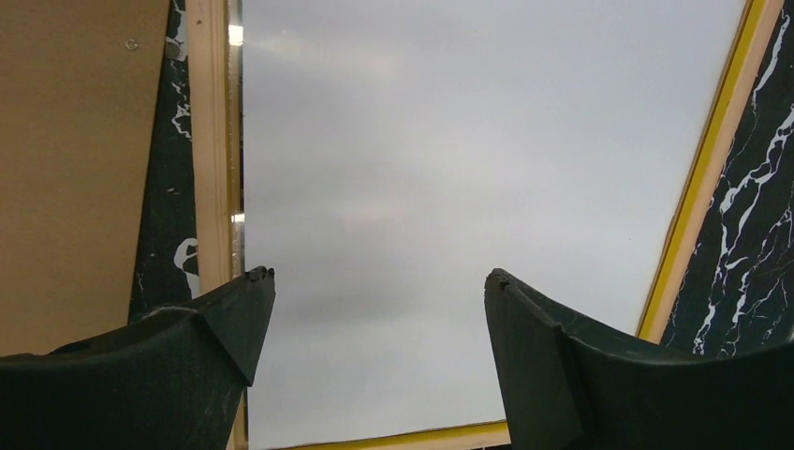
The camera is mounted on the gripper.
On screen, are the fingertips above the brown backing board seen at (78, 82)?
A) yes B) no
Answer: B)
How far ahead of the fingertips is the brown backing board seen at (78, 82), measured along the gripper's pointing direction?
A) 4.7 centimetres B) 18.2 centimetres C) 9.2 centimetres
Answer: C)
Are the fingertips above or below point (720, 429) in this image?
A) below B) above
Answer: B)
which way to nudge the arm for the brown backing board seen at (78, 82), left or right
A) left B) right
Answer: A)
